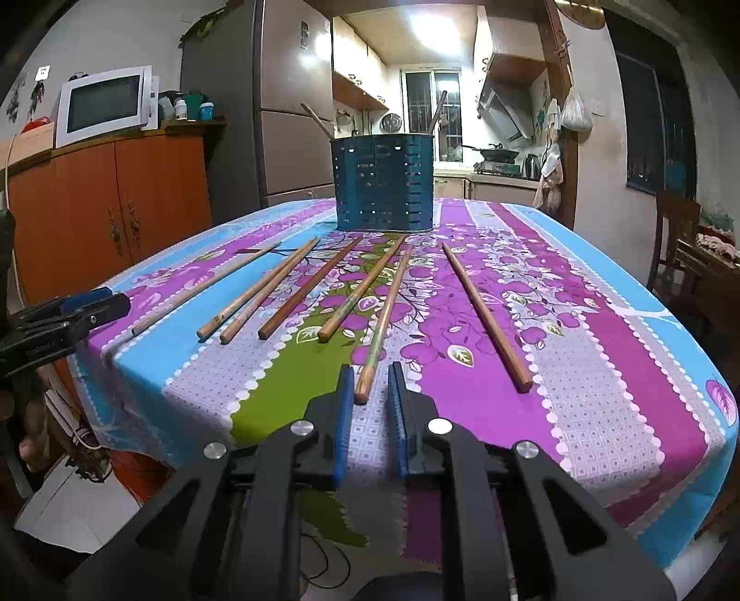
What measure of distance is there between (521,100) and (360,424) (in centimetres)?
258.2

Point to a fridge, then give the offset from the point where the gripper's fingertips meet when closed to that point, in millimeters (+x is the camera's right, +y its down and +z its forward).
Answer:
[282,116], offset (-356, -797, 783)

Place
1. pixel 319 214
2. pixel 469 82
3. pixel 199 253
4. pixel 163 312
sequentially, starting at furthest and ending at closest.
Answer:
pixel 469 82 > pixel 319 214 > pixel 199 253 > pixel 163 312

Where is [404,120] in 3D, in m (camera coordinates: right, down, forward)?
(0.434, -2.400, 3.099)

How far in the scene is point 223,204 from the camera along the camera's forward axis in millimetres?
1052

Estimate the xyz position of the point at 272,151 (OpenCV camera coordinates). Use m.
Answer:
(-0.379, -0.591, 0.922)

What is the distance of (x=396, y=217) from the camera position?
380 millimetres

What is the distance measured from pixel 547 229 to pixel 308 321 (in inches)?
17.73

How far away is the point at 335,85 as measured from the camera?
191.0 cm

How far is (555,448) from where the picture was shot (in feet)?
0.280

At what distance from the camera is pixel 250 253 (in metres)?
0.344

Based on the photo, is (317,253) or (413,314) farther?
(317,253)

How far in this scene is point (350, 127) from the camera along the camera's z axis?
2.800m

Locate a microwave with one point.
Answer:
(104, 104)

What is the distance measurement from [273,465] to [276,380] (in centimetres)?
7.8

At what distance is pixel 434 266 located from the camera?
265mm

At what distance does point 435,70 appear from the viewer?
2.625 metres

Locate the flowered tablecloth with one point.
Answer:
(601, 416)

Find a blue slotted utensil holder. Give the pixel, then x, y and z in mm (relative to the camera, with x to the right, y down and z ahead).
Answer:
[384, 183], at (18, -166, 359)

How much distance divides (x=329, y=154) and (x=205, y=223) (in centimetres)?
71.2

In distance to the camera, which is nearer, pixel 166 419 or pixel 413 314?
pixel 166 419

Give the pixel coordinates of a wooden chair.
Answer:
(671, 238)
